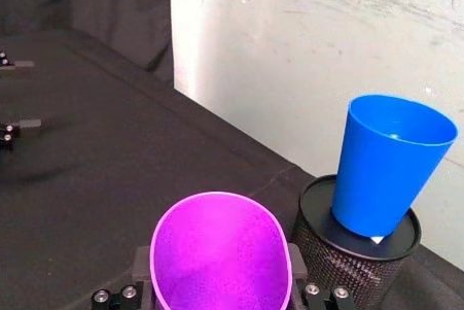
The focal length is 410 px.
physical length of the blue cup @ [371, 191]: 3.8 inches
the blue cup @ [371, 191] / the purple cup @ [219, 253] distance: 5.1 inches
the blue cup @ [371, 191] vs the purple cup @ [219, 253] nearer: the purple cup
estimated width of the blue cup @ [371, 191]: 2.1 inches
